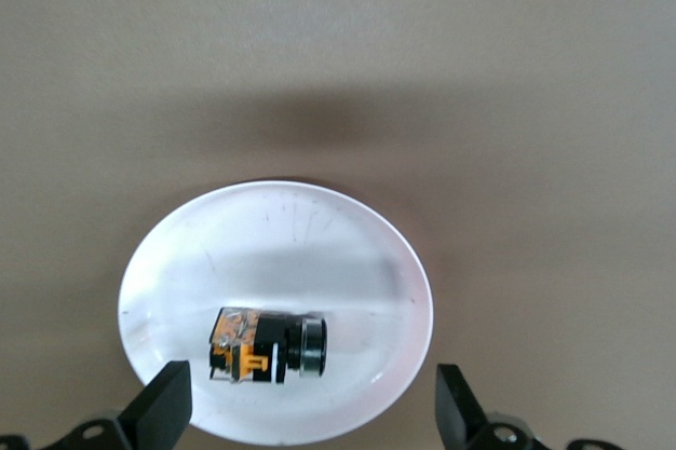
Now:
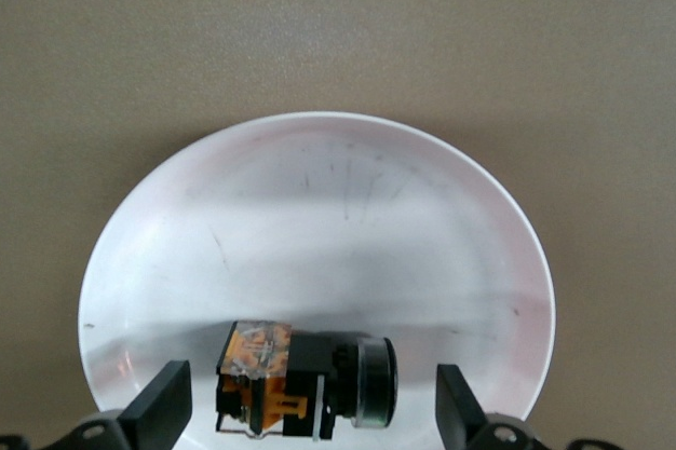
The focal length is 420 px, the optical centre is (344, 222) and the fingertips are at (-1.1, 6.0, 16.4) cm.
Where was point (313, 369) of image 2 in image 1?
[271, 340]
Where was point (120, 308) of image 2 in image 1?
[145, 300]
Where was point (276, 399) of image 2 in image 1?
[248, 359]
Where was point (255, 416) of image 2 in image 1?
[235, 369]
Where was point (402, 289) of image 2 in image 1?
[334, 287]
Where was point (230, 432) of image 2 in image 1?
[219, 379]
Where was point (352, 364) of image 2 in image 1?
[297, 336]
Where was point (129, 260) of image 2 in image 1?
[150, 270]
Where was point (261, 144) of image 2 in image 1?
[236, 194]
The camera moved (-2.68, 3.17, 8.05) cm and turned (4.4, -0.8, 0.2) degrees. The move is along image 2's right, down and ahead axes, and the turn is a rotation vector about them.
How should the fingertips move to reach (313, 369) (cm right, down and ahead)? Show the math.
Match in image 1: (271, 340)
Lens distortion: small
With the camera's turn undone = (271, 340) rotated by (-4.4, 0.8, -0.2) degrees = (276, 376)
Shift in x = 276 - 313 = -37 px
Pixels from centre = 276 - 344 = -68 px
Depth = (focal length * move right - pixels from centre * move ahead) / shift = (420 * (-2.68) - (-68) * 8.05) / (-37) = (-1125.6 - (-547.4)) / (-37) = -578.2 / (-37) = 15.6 cm
Right of the camera = (x - centre x) * depth / focal length = (313 - 344) * 15.6 / 420 = -1.2 cm
Down from the camera = (y - centre y) * depth / focal length = (369 - 222) * 15.6 / 420 = 5.5 cm
From the fingertips = (right, down, depth) - fingertips = (-1.2, 5.5, 15.6) - (-1.1, 6.0, 16.4) = (-0.1, -0.5, -0.8) cm
Would closing now pinch that exact spot? yes
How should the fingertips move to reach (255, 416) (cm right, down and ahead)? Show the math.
Match in image 1: (235, 369)
Lens distortion: small, but the shift is too small to rely on once the turn is undone
Estimated depth: about 15.1 cm
Right of the camera = (x - centre x) * depth / focal length = (255 - 344) * 15.1 / 420 = -3.2 cm
Down from the camera = (y - centre y) * depth / focal length = (416 - 222) * 15.1 / 420 = 7.0 cm
From the fingertips = (right, down, depth) - fingertips = (-3.2, 7.0, 15.1) - (-1.1, 6.0, 16.4) = (-2.1, 1.0, -1.3) cm
Would closing now pinch that exact spot? maybe
